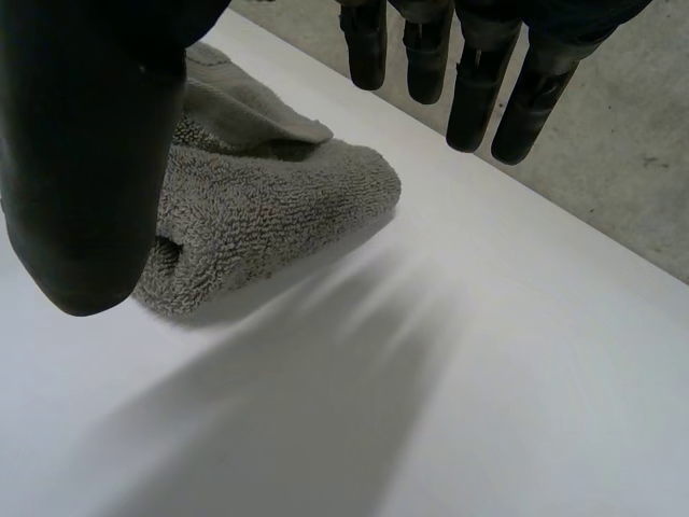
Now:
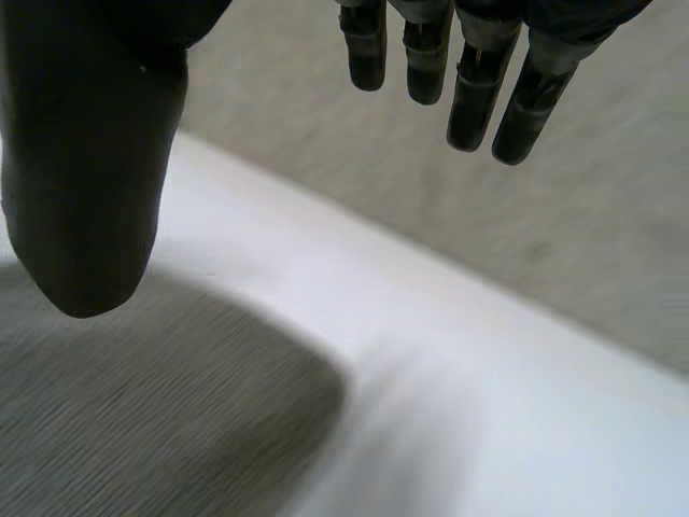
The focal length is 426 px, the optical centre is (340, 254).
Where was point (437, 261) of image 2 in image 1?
[406, 115]
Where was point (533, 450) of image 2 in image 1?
[455, 243]
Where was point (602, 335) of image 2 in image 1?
[548, 192]
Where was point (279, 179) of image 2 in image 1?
[254, 22]
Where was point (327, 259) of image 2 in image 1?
[294, 91]
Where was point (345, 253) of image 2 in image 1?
[313, 91]
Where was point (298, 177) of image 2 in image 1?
[274, 20]
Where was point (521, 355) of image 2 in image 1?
[466, 190]
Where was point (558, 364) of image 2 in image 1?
[499, 202]
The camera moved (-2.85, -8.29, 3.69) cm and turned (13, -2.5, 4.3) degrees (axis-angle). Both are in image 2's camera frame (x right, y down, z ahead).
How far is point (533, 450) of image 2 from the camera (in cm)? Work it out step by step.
Match in image 1: (455, 243)
Lens distortion: small
Corrected for the turn = (455, 243) rotated by (-13, 2.5, -4.3) degrees = (480, 332)
Disparity in y = 332 - 450 = -118 px
Pixels from centre = 332 - 254 = 78 px
Depth = (focal length * move down - pixels from centre * move ahead) / disparity = (426 * (-8.29) - 78 * 3.69) / (-118) = (-3531.54 - 287.82) / (-118) = -3819.36 / (-118) = 32.4 cm
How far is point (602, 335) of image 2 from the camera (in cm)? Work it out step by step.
Match in image 1: (548, 192)
Lens distortion: small
Corrected for the turn = (548, 192) rotated by (-13, 2.5, -4.3) degrees = (567, 272)
Disparity in y = 272 - 335 = -63 px
Pixels from centre = 272 - 254 = 18 px
Depth = (focal length * move down - pixels from centre * move ahead) / disparity = (426 * (-8.29) - 18 * 3.69) / (-63) = (-3531.54 - 66.42) / (-63) = -3597.96 / (-63) = 57.1 cm
